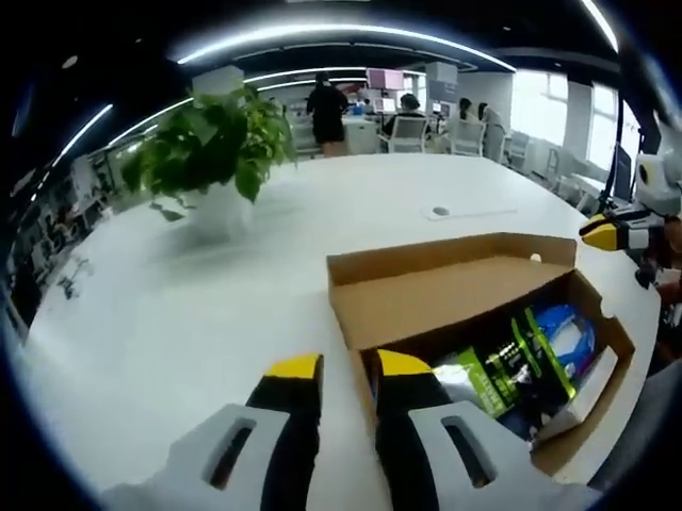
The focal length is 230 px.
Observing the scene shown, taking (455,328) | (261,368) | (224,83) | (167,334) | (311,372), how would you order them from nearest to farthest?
(311,372) < (455,328) < (261,368) < (167,334) < (224,83)

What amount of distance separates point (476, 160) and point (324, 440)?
122.7cm

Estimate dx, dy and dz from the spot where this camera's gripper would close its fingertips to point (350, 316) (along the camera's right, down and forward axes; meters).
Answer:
(0.003, 0.005, 0.068)

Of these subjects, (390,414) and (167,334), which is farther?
(167,334)

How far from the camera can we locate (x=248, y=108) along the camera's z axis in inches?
13.30

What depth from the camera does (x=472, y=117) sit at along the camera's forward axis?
8.187ft

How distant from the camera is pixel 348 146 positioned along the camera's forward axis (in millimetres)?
2753

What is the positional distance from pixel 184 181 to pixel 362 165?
2.101ft

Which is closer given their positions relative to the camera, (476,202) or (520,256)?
(520,256)

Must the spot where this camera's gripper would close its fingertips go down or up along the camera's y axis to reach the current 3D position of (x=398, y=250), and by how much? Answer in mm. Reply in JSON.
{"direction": "up", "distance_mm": 54}

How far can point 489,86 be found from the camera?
371.7 centimetres

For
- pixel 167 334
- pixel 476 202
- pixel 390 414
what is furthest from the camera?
pixel 476 202

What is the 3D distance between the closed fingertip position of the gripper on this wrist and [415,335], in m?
0.054

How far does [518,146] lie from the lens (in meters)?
3.275

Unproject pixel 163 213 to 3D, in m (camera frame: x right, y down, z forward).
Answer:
(-0.423, -0.092, 0.378)

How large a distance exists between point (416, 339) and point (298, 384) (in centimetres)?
9.9

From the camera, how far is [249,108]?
34.0cm

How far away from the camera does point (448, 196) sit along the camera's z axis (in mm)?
551

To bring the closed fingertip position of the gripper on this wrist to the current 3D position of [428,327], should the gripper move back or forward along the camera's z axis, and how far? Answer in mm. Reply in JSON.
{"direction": "forward", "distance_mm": 27}

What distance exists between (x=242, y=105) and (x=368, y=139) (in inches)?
108.04

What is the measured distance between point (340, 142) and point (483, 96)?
4733 millimetres

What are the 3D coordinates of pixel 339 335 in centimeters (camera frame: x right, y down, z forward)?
(-1.2, 9.4, 24.7)

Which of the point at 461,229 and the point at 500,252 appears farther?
the point at 461,229

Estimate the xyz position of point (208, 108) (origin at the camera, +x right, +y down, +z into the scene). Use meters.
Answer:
(-0.217, -0.224, 0.241)

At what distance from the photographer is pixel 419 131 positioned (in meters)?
2.322

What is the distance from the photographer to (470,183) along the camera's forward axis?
0.643 m

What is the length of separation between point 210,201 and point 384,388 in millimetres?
421
